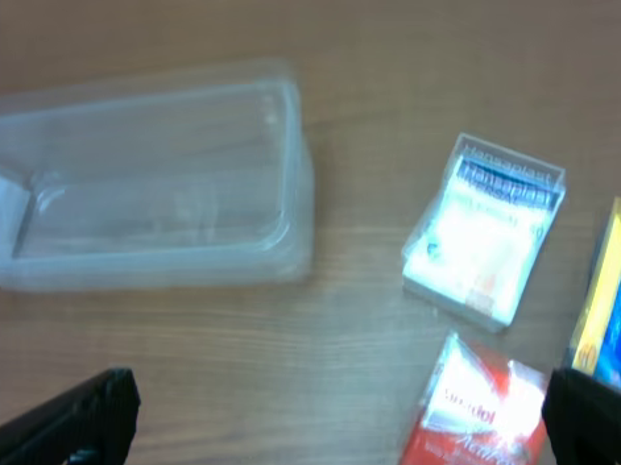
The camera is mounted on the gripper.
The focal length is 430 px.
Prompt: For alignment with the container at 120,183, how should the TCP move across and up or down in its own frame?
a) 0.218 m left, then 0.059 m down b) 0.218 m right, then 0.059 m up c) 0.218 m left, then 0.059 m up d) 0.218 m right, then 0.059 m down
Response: a) 0.218 m left, then 0.059 m down

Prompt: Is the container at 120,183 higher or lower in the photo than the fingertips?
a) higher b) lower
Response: a) higher

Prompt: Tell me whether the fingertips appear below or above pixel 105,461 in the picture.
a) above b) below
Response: a) above

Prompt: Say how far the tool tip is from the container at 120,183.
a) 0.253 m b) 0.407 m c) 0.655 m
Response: b) 0.407 m

